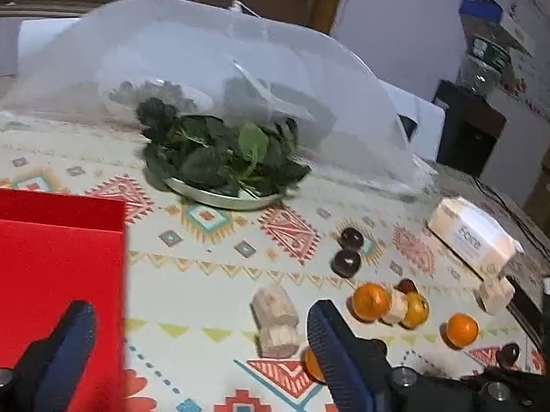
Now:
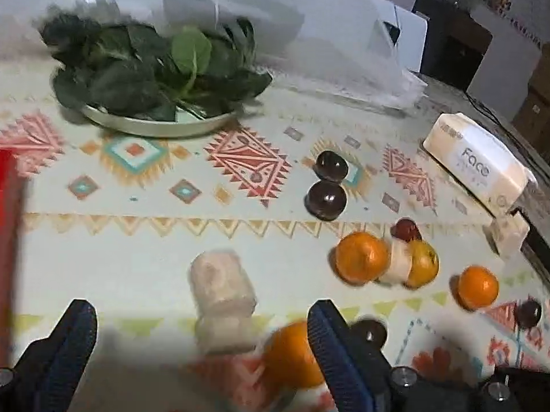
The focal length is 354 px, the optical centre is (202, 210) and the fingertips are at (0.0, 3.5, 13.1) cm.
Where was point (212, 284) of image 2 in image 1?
[271, 306]
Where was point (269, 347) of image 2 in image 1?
[305, 356]
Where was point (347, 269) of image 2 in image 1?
[360, 310]
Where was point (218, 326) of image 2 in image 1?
[273, 333]
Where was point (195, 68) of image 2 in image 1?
[255, 158]
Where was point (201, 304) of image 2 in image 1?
[261, 321]
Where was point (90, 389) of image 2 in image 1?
[181, 372]
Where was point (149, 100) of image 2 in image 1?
[220, 179]
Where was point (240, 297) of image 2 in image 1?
[290, 316]
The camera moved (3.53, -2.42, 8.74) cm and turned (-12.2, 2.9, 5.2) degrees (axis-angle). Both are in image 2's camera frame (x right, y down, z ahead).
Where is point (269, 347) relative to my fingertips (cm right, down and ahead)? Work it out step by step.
Same point in image 1: (305, 356)
Lens distortion: too large to triangulate
Depth by eye ≈ 16.1 cm
Right of the camera ≈ 3.2 cm
Down from the camera ≈ 6.7 cm
Offset = (right, down, depth) - fingertips = (3.2, 6.7, 16.1) - (0.0, 3.5, 13.1) = (3.2, 3.2, 3.0) cm
Between the fingers? no
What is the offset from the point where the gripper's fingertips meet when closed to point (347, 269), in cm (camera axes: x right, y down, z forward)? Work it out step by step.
Same point in image 1: (360, 310)
Lens distortion: too large to triangulate
Depth by eye ≈ 20.4 cm
Right of the camera ≈ 9.0 cm
Down from the camera ≈ 3.6 cm
Offset = (right, down, depth) - fingertips = (9.0, 3.6, 20.4) - (0.0, 3.5, 13.1) = (9.0, 0.1, 7.3) cm
Between the fingers? no
